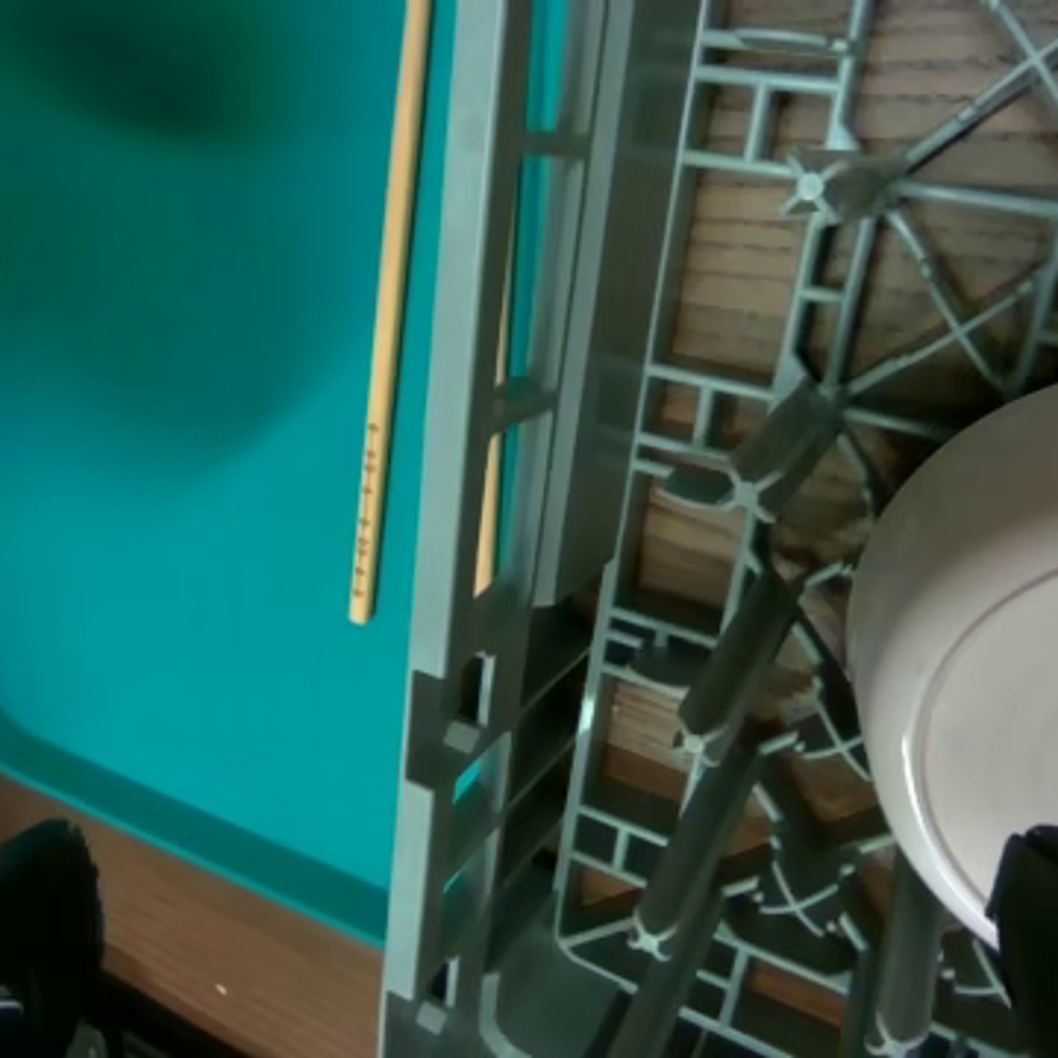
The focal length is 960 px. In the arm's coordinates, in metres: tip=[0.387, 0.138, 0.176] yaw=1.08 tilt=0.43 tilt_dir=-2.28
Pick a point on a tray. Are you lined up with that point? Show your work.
Tray: at (166, 686)
Where the gripper would land: (825, 456)
Offset right in the image: about -0.256 m
Offset up in the image: about -0.129 m
Image right, in the arm's axes = (cos(yaw), sin(yaw)) = (cos(1.08), sin(1.08)) = (0.471, 0.882)
Image up, in the arm's axes = (-sin(yaw), cos(yaw)) = (-0.882, 0.471)
Move = offset right * image right + offset up * image up = -0.256 * (0.471, 0.882) + (-0.129) * (-0.882, 0.471) = (-0.007, -0.287) m
Target = tip + move = (0.387, 0.138) + (-0.007, -0.287) = (0.380, -0.149) m
Length of the move = sqrt((-0.007)^2 + (-0.287)^2) = 0.287 m
Lined up (within 0.02 m)? 0.287 >= 0.02, so no
